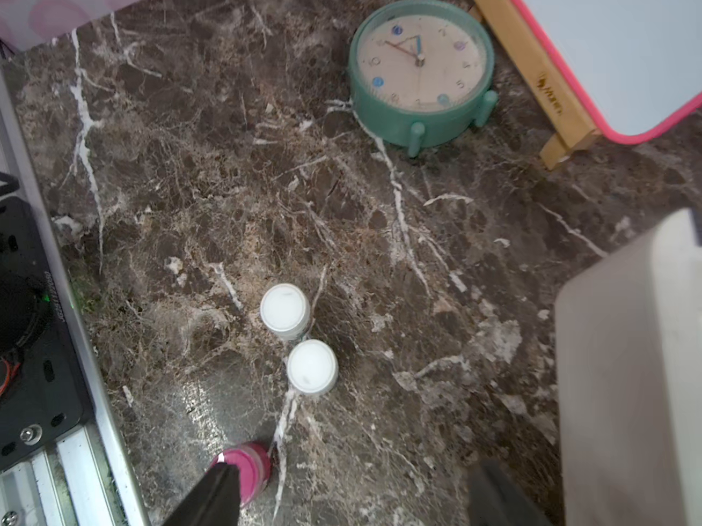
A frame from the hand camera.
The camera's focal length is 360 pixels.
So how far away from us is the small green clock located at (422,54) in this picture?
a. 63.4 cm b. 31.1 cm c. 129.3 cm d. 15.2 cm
b

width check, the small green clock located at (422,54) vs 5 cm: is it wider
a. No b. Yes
b

